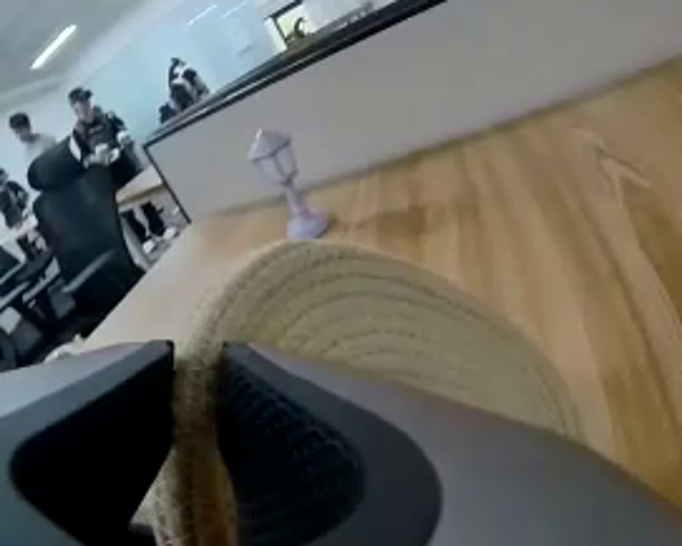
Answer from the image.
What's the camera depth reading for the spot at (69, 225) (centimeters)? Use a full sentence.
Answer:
Measured from the camera, the spot at (69, 225) is 130 cm away.
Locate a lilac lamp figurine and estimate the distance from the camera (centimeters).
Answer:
(278, 169), 57 cm
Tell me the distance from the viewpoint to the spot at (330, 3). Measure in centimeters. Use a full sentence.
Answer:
Looking through the camera, the spot at (330, 3) is about 445 cm away.
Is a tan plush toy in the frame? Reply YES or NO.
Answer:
NO
